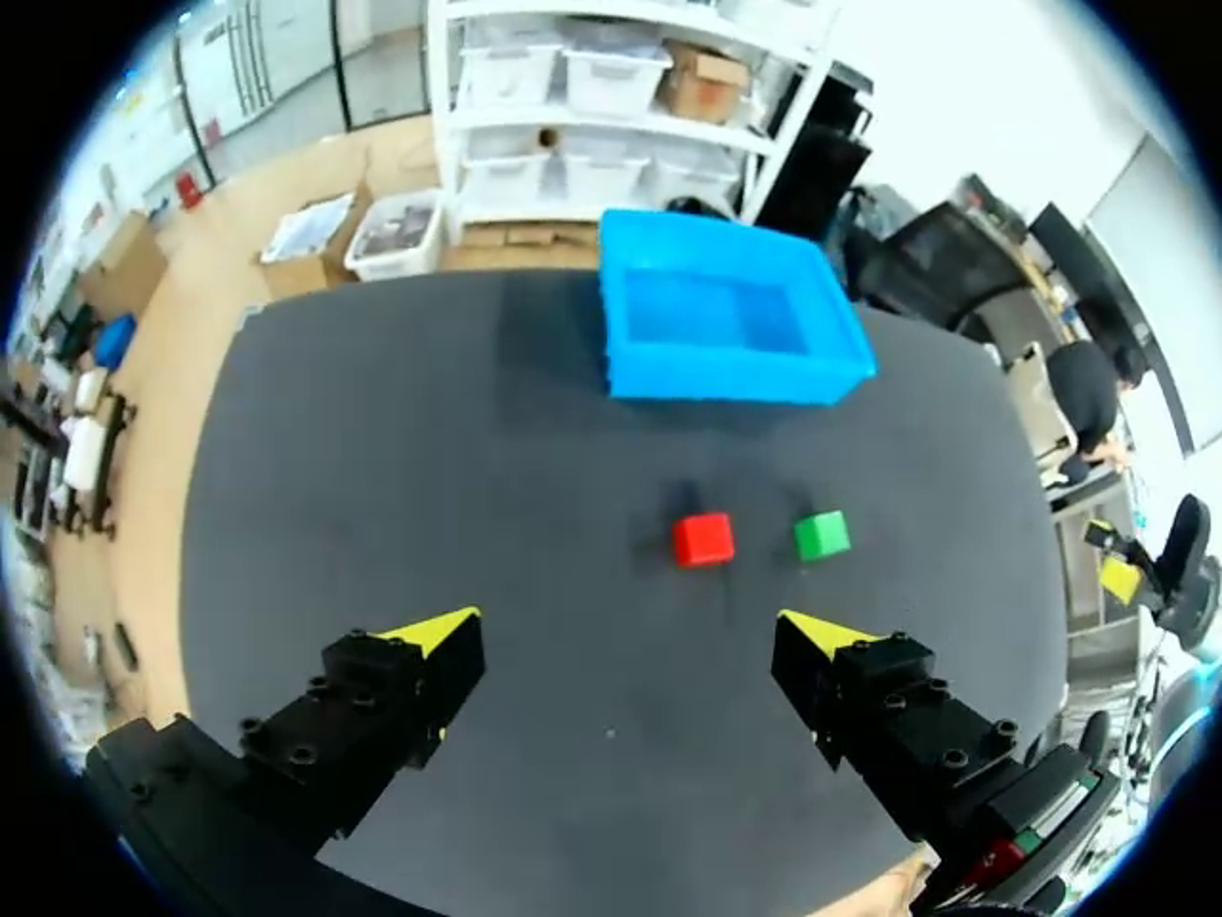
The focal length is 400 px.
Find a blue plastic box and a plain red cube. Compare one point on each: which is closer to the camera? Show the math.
Blue plastic box: pixel (722, 310), depth: about 37.1 cm
Plain red cube: pixel (701, 535), depth: about 25.7 cm
Compare the depths: 25.7 < 37.1
Closer to the camera: plain red cube
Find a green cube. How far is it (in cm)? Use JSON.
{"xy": [821, 533], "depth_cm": 27.4}
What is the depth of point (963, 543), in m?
0.336
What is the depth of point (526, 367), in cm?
31.1
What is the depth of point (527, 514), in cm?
26.9
